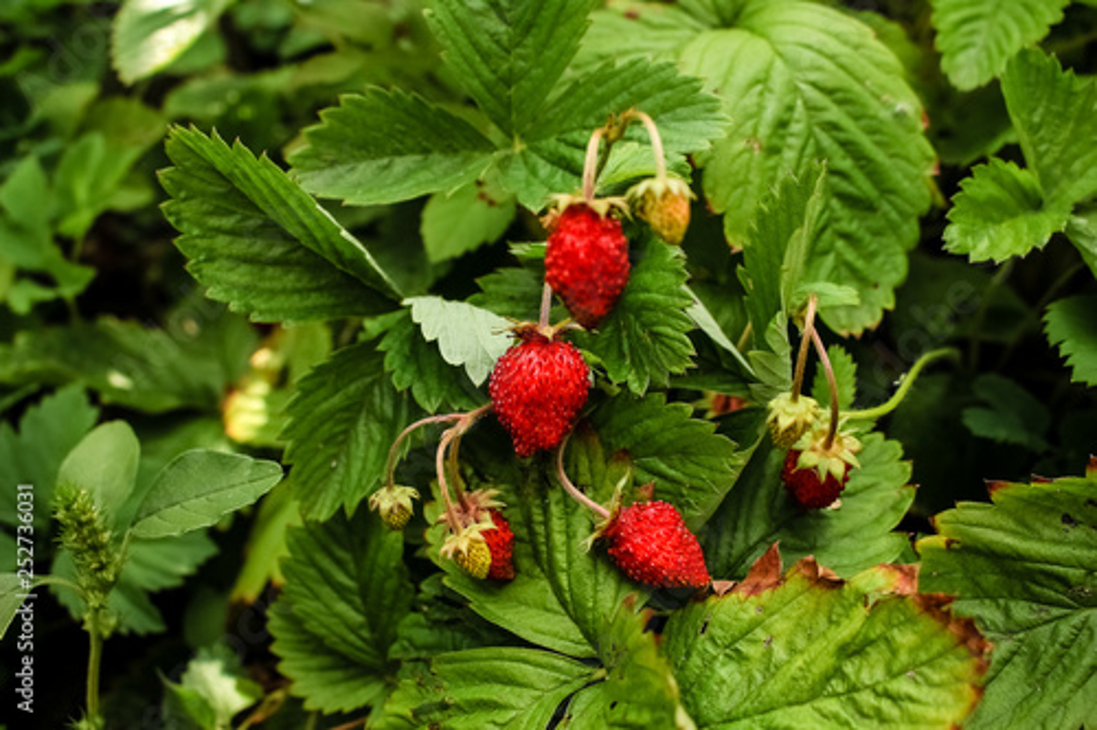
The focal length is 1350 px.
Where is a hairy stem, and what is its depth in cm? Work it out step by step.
Location: (902, 386)
Edges: (847, 419), (953, 347)
Apparent size = √((953 - 847)² + (419 - 347)²) = 128 px
Real size ≈ 1.6 cm
Distance from the camera = focal length · real size / apparent size = 1350 · 1.6 / 128 = 16.9 cm
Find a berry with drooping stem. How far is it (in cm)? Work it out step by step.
Location: (643, 538)
Edges: (556, 470), (707, 584)
Apparent size = √((707 - 556)² + (584 - 470)²) = 189 px
Real size ≈ 2.1 cm
Distance from the camera = focal length · real size / apparent size = 1350 · 2.1 / 189 = 15.0 cm
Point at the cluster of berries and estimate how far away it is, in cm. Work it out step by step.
Location: (560, 393)
Edges: (512, 577), (630, 112)
Apparent size = √((630 - 512)² + (577 - 112)²) = 480 px
Real size ≈ 5.4 cm
Distance from the camera = focal length · real size / apparent size = 1350 · 5.4 / 480 = 15.2 cm
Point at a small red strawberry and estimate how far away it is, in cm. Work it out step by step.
Location: (538, 391)
Edges: (529, 454), (545, 334)
Apparent size = √((545 - 529)² + (454 - 334)²) = 121 px
Real size ≈ 1.4 cm
Distance from the camera = focal length · real size / apparent size = 1350 · 1.4 / 121 = 15.6 cm
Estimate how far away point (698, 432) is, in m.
0.159
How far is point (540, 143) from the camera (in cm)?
18.1
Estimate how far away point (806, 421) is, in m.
0.155
